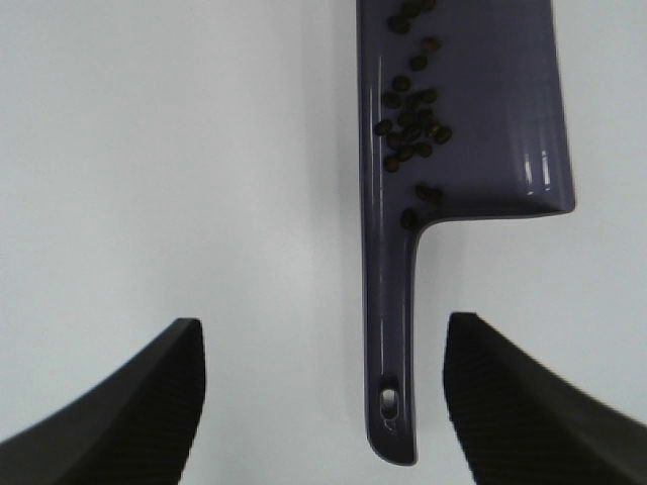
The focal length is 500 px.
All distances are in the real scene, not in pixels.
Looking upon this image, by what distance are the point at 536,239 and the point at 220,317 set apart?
20.0 cm

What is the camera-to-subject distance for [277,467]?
0.334 m

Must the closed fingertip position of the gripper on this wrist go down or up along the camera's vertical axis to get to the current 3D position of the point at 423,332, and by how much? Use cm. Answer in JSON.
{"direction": "down", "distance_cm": 3.9}

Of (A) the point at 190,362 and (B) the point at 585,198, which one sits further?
(B) the point at 585,198

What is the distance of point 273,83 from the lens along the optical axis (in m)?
0.290

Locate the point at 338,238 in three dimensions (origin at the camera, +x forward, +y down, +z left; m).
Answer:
(0.305, 0.011, -0.010)

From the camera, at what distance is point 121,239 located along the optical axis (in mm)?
317

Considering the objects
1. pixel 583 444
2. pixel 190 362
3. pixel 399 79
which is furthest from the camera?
pixel 399 79

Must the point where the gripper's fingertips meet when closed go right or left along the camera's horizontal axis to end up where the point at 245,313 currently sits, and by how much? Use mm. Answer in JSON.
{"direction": "left", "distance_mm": 49}

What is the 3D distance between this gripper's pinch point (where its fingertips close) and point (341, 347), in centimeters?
20.3

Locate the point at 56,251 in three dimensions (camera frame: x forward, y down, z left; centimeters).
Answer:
(32.3, 2.0, 17.0)

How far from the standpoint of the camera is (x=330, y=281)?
12.24 inches

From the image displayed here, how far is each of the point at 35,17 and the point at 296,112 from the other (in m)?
0.162

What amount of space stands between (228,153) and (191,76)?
4.9 centimetres

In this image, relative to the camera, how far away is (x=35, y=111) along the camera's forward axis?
0.305 metres

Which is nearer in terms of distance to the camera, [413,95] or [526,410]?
[526,410]

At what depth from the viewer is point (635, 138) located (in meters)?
0.280

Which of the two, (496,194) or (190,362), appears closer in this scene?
(190,362)

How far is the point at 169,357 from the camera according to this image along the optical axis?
0.096m

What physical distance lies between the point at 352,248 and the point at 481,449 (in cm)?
20.8

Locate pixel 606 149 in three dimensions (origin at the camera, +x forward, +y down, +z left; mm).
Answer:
(282, -40, -159)

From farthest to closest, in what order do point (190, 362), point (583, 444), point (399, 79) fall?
point (399, 79)
point (190, 362)
point (583, 444)

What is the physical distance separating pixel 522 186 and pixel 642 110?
74 millimetres

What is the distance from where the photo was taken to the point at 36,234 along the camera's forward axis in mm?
322

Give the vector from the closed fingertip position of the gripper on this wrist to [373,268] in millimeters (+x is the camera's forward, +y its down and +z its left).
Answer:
(183, -3, -32)

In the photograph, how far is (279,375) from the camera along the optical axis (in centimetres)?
32.4

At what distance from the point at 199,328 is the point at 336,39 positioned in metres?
0.212
